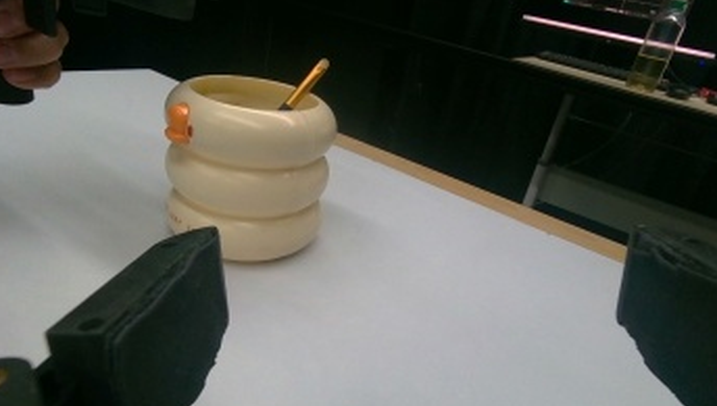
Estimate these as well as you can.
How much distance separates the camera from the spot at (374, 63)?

1606 millimeters

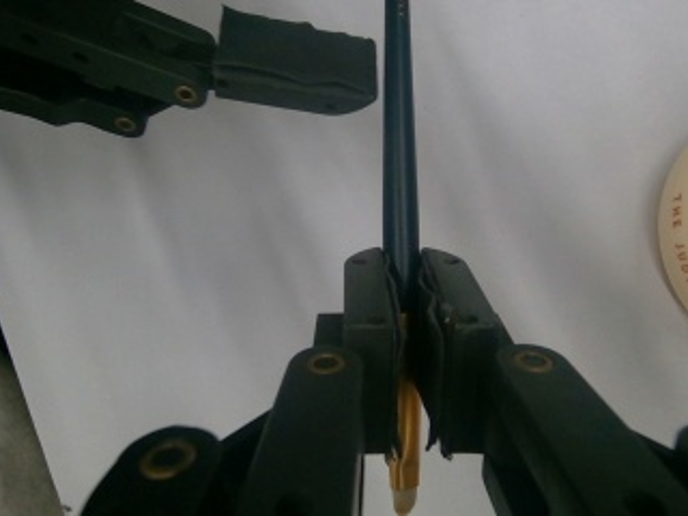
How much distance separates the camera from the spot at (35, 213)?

190 millimeters

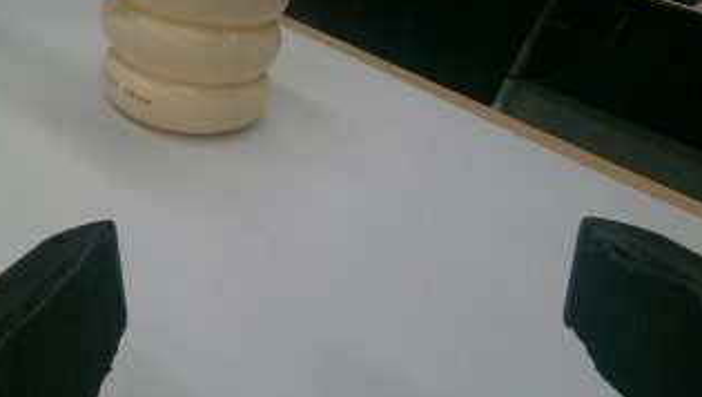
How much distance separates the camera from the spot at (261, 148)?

292 millimeters

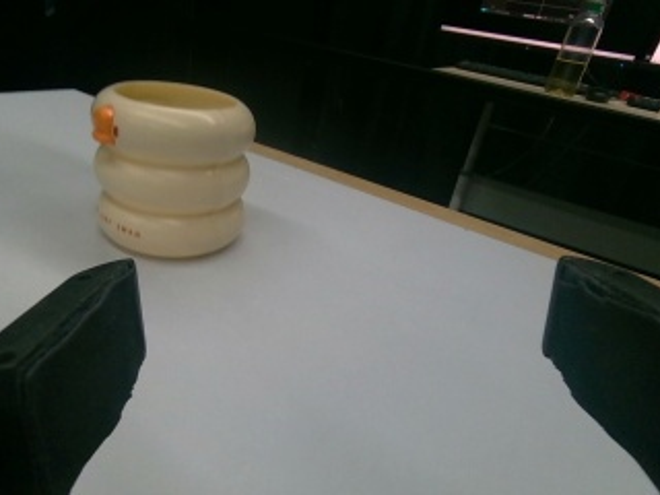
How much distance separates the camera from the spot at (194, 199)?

276 millimeters

